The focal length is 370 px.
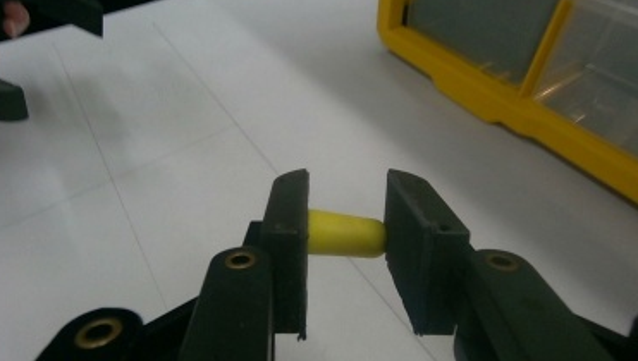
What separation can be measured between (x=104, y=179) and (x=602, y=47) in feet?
0.989

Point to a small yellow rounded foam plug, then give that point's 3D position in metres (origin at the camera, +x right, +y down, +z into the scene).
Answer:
(344, 234), at (0.006, 0.013, 0.090)

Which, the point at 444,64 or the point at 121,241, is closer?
the point at 121,241

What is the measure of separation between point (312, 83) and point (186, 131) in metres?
0.106

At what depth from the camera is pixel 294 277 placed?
0.076 meters

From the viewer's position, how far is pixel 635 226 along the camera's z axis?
20.6cm

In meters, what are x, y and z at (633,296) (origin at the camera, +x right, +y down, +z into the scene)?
(0.152, 0.056, 0.181)

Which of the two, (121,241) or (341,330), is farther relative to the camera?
(121,241)

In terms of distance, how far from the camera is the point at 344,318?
7.06 inches

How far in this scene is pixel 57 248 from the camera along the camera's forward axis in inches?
8.31

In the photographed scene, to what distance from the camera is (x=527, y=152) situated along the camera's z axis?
0.805ft

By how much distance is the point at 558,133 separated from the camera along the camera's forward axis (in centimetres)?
22.5

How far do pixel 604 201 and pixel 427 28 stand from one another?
17.1 centimetres

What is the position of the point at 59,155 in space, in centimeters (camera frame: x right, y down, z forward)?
(-18.4, -1.8, 26.0)

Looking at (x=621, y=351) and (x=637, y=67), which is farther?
(x=637, y=67)

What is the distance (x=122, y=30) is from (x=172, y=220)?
0.255 meters

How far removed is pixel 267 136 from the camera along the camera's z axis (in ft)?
0.869

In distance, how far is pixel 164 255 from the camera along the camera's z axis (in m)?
0.206
